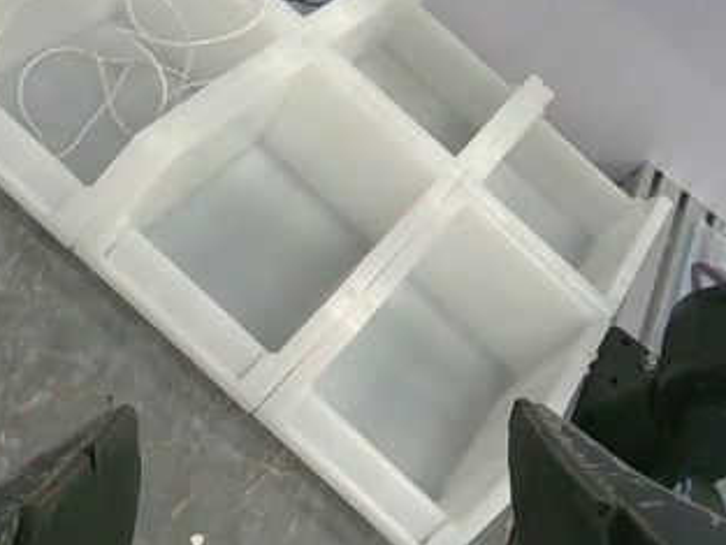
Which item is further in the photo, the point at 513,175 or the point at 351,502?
the point at 513,175

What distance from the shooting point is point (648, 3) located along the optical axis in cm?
71.1

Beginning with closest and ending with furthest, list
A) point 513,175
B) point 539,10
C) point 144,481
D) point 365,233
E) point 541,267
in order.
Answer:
point 144,481, point 541,267, point 365,233, point 513,175, point 539,10

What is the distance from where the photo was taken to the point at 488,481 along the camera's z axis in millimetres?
454

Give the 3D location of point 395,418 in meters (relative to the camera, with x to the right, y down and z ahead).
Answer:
(0.018, 0.084, 0.518)

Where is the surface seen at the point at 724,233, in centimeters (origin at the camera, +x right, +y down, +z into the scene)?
(31.1, -3.3, 79.4)

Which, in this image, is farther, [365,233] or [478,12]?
[478,12]

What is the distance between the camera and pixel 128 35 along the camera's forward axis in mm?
571

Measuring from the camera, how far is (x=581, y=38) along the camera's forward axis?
2.458 ft

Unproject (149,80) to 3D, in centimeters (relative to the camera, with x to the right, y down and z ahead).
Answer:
(-13.2, -11.8, 56.1)

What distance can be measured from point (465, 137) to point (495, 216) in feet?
0.554

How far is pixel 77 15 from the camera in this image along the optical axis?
1.747 ft

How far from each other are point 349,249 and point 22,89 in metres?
0.212

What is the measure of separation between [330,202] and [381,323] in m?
0.086

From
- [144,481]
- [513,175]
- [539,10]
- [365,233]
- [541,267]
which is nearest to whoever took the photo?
[144,481]

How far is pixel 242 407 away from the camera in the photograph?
17.50 inches

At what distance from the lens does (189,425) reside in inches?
17.85

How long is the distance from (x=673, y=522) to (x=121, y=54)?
52.5cm

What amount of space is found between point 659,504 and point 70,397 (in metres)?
0.375

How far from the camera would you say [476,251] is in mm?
541

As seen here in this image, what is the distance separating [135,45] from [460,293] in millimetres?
255

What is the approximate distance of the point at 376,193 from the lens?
0.555m
